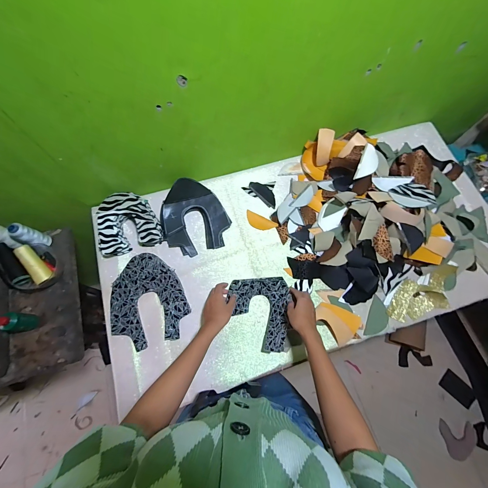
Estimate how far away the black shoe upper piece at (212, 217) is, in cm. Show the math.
Edges: (192, 179), (192, 257)
Real size ≈ 23.4 cm
Apparent size = 257 − 179 = 78 px
Focal length ≈ 240 px
Depth = focal length × real size ÷ apparent size = 240 × 23.4 ÷ 78 = 72.0 cm
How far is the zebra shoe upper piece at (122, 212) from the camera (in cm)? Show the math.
Edges: (96, 224), (160, 224)
Real size ≈ 18.8 cm
Apparent size = 160 − 96 = 64 px
Depth = focal length × real size ÷ apparent size = 240 × 18.8 ÷ 64 = 70.5 cm
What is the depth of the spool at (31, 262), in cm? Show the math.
Edges: (21, 245), (46, 280)
Real size ≈ 11.5 cm
Apparent size = √((46 − 21)² + (280 − 245)²) = 43 px
Depth = focal length × real size ÷ apparent size = 240 × 11.5 ÷ 43 = 64.2 cm
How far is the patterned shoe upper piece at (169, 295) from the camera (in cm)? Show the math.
Edges: (142, 253), (142, 350)
Real size ≈ 26.2 cm
Apparent size = 350 − 253 = 97 px
Depth = focal length × real size ÷ apparent size = 240 × 26.2 ÷ 97 = 64.8 cm
